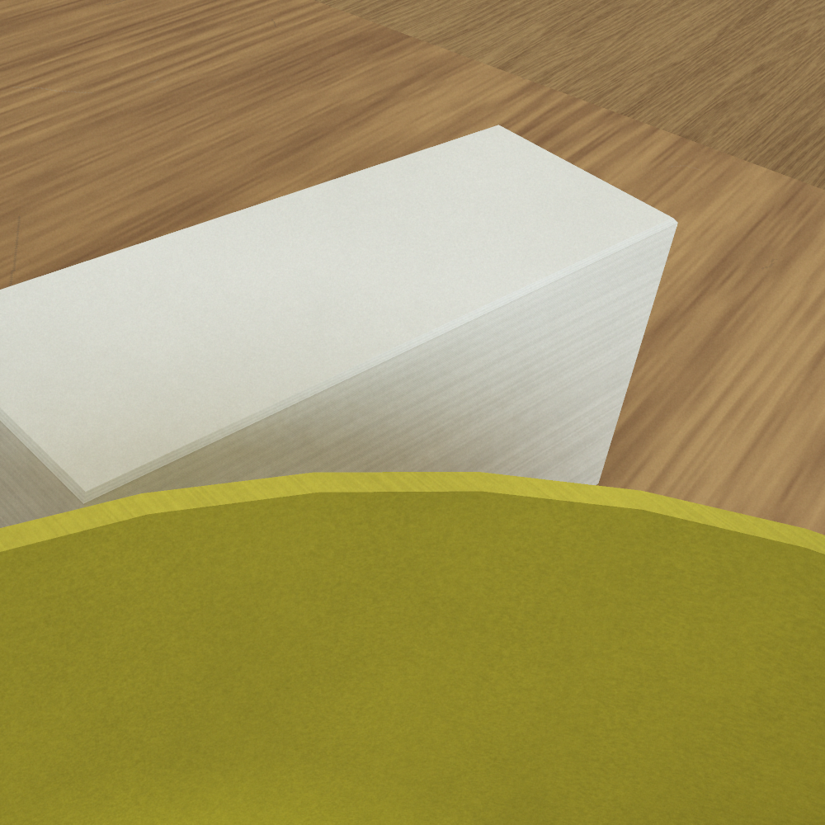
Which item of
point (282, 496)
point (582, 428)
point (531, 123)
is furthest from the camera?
point (531, 123)

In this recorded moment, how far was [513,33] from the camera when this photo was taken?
8.609 ft

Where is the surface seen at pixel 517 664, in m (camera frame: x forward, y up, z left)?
(0.136, -0.029, -0.012)

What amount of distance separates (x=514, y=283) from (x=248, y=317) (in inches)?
2.07

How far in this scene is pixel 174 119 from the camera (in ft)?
1.421

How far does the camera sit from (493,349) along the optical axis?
224 millimetres

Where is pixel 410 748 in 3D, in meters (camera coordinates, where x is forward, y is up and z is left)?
(0.146, -0.042, 0.000)

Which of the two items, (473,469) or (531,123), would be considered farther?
(531,123)

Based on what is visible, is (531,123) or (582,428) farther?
(531,123)

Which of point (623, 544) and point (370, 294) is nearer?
point (623, 544)

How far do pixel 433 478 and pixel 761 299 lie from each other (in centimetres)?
29.1

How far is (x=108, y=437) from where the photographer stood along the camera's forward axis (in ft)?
0.571

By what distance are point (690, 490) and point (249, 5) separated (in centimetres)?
34.0

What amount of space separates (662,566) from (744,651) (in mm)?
15

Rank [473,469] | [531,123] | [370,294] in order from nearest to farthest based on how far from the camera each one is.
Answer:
[370,294] < [473,469] < [531,123]

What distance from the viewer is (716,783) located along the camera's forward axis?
143 mm

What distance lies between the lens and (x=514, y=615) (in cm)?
13.2

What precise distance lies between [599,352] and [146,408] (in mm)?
115

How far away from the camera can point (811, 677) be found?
129 millimetres

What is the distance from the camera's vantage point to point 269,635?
0.421ft

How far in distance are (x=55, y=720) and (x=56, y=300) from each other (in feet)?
0.312

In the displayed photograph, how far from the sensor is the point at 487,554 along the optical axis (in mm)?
126

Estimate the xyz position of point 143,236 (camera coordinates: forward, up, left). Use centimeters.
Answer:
(36.7, 5.5, 8.5)
